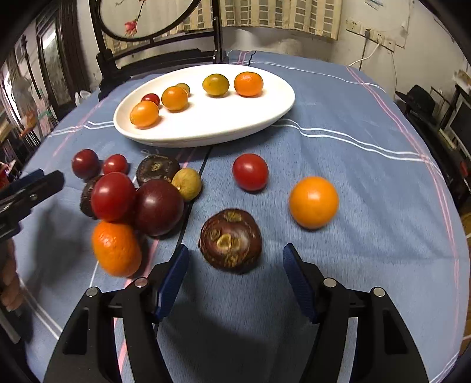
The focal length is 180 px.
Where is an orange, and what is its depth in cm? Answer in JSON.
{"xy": [313, 198], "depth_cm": 11.3}
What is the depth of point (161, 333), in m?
0.092
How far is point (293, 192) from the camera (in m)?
0.125
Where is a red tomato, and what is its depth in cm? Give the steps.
Pixel: (249, 168)
Endpoints: (250, 153), (250, 191)
Size in pixels = 191 - 153 = 38 px
Physical size ≈ 3.0 cm
Depth = focal length × physical size / size in pixels = 180 × 3.0 / 38 = 14.2 cm
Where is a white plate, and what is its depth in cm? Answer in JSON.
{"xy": [210, 120], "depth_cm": 21.2}
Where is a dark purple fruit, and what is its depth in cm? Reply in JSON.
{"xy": [159, 202], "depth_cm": 11.1}
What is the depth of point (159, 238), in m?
0.133
